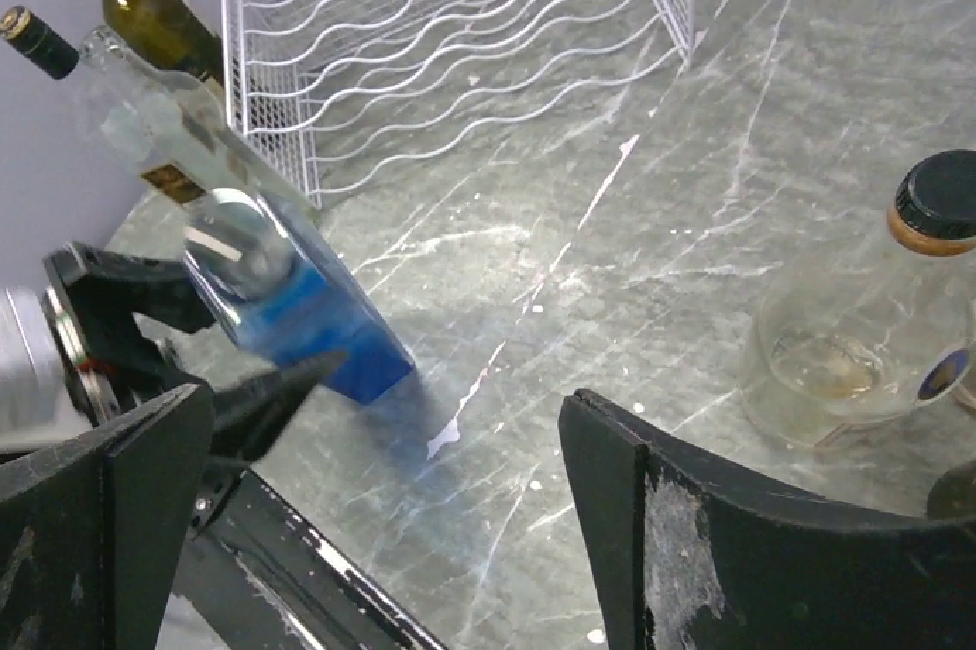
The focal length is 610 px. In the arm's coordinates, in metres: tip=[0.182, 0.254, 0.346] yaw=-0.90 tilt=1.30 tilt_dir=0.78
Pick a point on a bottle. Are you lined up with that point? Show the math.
Bottle: pixel (901, 343)
Spot straight below the gripper: (578, 525)
Error right in the picture ≈ 0.161 m
Error up in the picture ≈ 0.052 m
Picture right, in the arm's axes = (cos(yaw), sin(yaw)) = (cos(-0.90), sin(-0.90)) = (0.622, -0.783)
Picture up, in the arm's axes = (-sin(yaw), cos(yaw)) = (0.783, 0.622)
Move = error right · picture right + error up · picture up = 0.161 · (0.622, -0.783) + 0.052 · (0.783, 0.622) = (0.141, -0.094) m
Goal = tip + move = (0.182, 0.254) + (0.141, -0.094) = (0.323, 0.160) m
Length of the move = √(0.141² + (-0.094)²) = 0.169 m
Lined up (within 0.02 m)? 0.169 ≥ 0.02, so no
